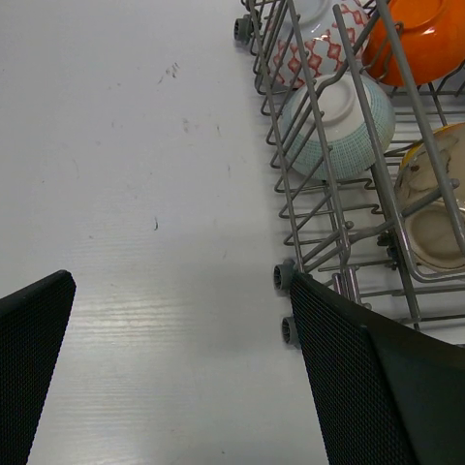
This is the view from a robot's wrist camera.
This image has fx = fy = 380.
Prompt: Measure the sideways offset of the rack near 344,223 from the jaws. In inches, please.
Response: right 4.1

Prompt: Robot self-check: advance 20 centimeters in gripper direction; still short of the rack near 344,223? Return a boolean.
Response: false

